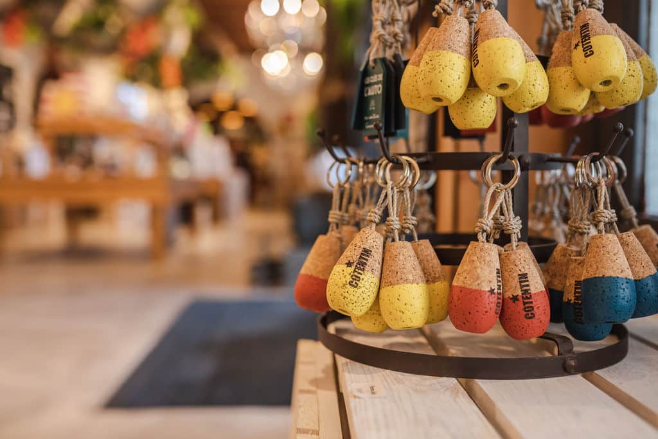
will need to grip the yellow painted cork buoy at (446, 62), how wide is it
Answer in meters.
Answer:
about 0.036 m
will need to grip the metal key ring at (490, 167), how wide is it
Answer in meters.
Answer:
about 0.030 m
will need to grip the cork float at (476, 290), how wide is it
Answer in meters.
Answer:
about 0.038 m
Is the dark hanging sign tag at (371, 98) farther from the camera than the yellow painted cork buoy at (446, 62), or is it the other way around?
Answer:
the dark hanging sign tag
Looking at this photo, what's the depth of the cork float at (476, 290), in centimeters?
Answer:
about 66.0 cm
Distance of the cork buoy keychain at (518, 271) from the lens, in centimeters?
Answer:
about 67.3 cm
